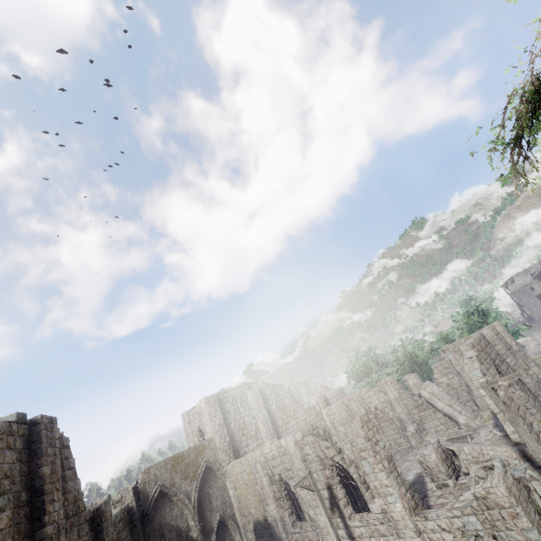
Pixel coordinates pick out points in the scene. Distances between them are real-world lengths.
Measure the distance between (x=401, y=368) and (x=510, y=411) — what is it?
89.0 feet

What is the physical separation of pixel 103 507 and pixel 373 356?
1564 inches

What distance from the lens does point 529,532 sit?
9594 millimetres

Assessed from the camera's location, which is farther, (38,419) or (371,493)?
(371,493)

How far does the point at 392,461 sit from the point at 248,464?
12.2m

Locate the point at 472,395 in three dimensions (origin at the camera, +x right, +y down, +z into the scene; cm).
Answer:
(1967, 1211, 2628)

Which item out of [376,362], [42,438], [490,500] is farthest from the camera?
[376,362]

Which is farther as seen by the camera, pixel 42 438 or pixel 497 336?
pixel 497 336

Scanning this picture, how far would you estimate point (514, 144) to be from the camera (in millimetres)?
3682

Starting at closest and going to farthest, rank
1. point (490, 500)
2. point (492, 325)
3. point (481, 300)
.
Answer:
point (490, 500) → point (492, 325) → point (481, 300)

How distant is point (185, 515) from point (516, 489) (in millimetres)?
20687

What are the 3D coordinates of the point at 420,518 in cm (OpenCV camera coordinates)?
(691, 1143, 1246)

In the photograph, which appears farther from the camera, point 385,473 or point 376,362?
point 376,362

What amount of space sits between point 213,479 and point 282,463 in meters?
7.88

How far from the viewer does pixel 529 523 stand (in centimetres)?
964

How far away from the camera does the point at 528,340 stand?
52094 mm

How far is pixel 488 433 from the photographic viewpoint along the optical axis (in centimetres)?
1994

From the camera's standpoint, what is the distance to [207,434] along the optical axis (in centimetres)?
2536

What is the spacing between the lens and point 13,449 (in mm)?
10219

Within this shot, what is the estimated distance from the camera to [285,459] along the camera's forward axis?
18.6 m

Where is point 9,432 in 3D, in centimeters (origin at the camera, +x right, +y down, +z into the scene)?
(-991, 615, 1028)

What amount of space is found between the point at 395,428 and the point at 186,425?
2148 cm

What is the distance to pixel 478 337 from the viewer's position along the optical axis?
20656mm
